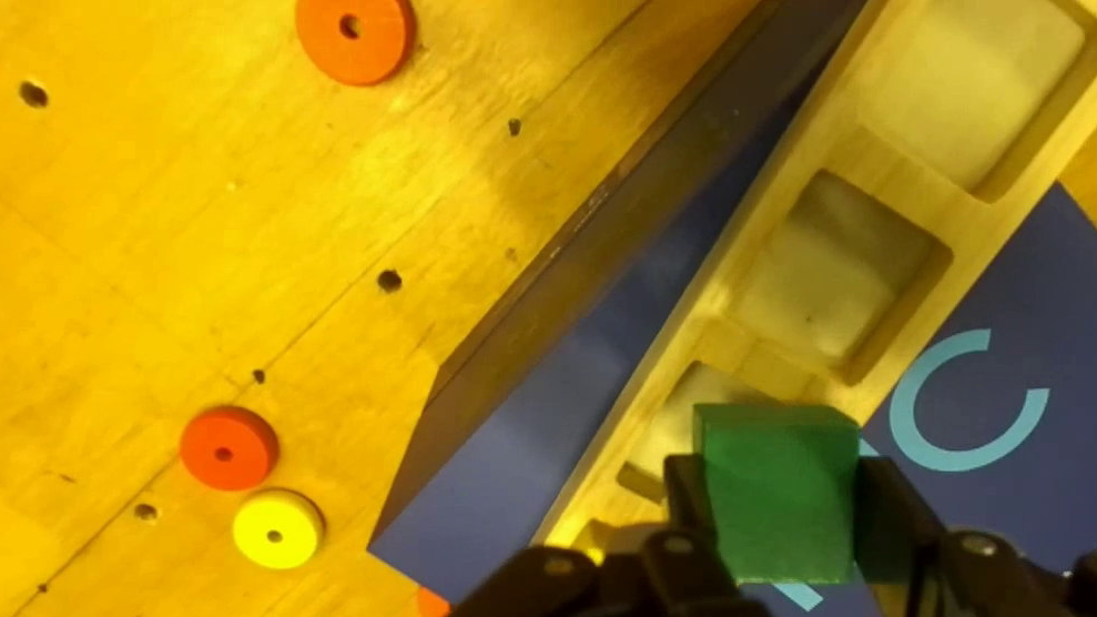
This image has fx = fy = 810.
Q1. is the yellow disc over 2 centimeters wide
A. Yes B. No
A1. A.

